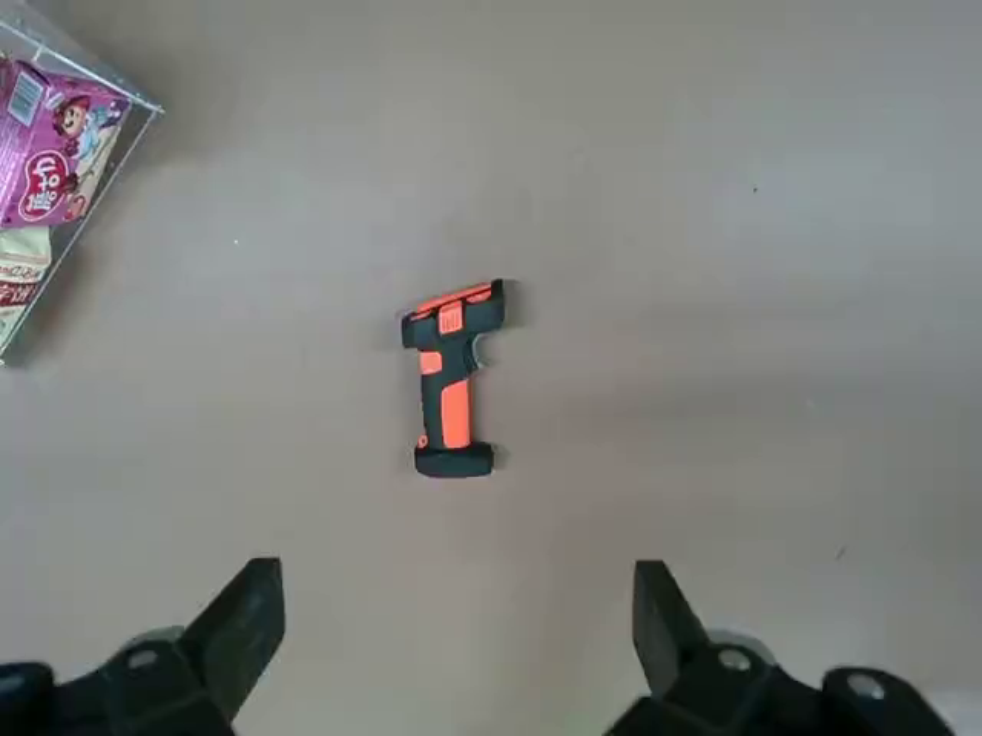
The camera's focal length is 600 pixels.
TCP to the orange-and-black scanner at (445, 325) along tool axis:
39.6cm
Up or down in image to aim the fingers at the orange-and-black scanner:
up
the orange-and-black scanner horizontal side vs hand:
left
